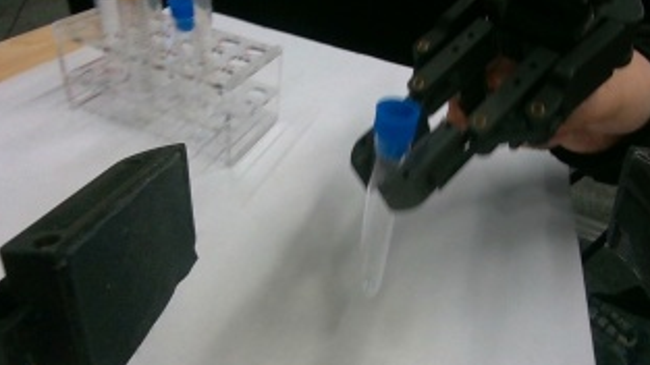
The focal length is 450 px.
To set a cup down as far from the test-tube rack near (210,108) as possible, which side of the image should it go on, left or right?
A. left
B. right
B

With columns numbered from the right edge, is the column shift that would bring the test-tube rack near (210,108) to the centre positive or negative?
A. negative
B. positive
A

